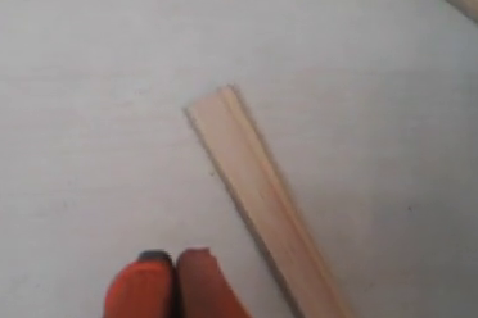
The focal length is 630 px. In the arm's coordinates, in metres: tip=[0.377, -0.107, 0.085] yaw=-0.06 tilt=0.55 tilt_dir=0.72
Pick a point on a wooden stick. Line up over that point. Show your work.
Wooden stick: pixel (219, 117)
Going straight down, the gripper lands at: (60, 230)
Gap right in the picture ≈ 0.057 m
Gap up in the picture ≈ 0.037 m
Picture right, in the arm's axes = (cos(yaw), sin(yaw)) = (cos(-0.06), sin(-0.06)) = (0.998, -0.060)
Picture up, in the arm's axes = (-sin(yaw), cos(yaw)) = (0.060, 0.998)
Move = gap right × picture right + gap up × picture up = 0.057 × (0.998, -0.060) + 0.037 × (0.060, 0.998) = (0.059, 0.034) m
Target = tip + move = (0.377, -0.107) + (0.059, 0.034) = (0.436, -0.073) m
Distance to move = √(0.059² + 0.034²) = 0.068 m
Already lined up (within 0.02 m)? 0.068 ≥ 0.02, so no
